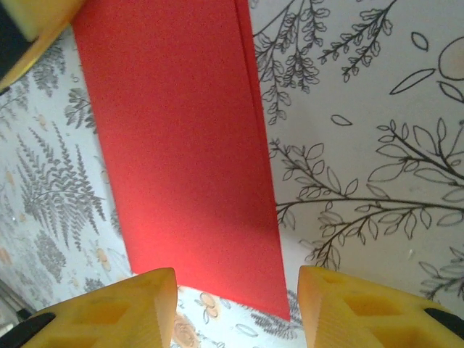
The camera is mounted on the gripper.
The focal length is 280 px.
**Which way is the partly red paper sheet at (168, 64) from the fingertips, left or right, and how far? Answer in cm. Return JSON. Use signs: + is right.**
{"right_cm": -2.6}

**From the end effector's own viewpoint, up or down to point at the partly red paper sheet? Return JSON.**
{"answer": "up"}

